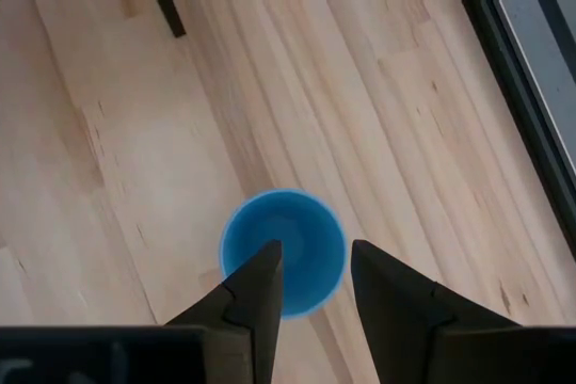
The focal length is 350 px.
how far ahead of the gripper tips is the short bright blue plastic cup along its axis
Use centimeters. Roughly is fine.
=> 19 cm
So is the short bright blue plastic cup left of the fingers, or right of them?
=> left
